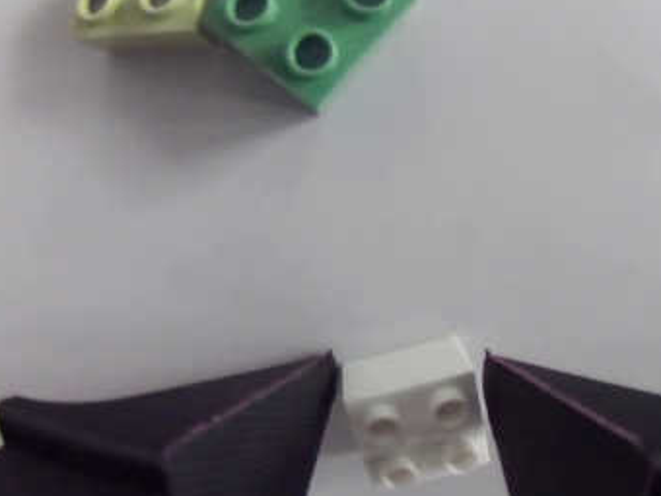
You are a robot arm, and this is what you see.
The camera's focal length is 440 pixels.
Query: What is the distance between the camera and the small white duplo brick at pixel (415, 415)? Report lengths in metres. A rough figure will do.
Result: 0.10
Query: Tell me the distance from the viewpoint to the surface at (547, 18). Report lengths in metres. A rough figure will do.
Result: 0.09
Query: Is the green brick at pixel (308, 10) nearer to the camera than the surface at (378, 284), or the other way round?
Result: green brick at pixel (308, 10)
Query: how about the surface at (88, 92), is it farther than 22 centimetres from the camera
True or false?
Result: false
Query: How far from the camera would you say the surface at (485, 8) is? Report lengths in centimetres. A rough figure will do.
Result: 9
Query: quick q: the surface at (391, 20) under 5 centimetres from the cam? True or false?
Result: false
